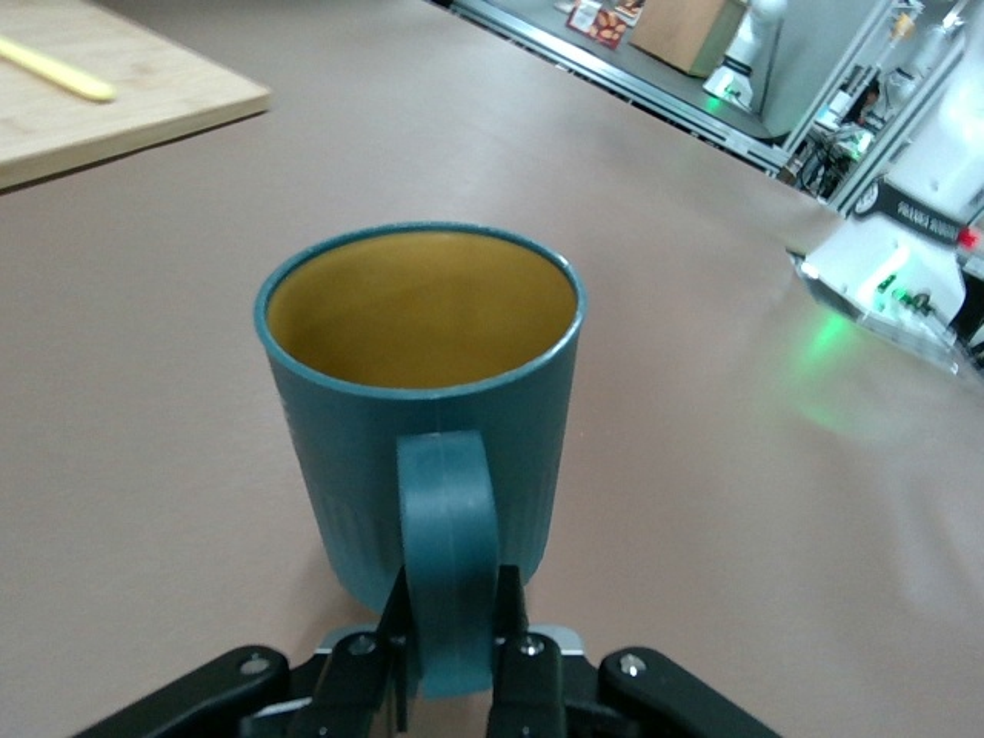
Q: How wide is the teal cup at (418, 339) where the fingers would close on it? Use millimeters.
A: roughly 69 mm
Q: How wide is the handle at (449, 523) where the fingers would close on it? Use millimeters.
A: roughly 17 mm
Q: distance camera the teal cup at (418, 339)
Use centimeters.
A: About 18.4 cm.
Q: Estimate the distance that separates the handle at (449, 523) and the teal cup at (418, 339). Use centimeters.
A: 8.4 cm or so.
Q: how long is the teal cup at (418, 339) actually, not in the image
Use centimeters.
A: Roughly 10.9 cm.
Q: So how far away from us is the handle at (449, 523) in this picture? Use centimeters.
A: Approximately 11.1 cm.
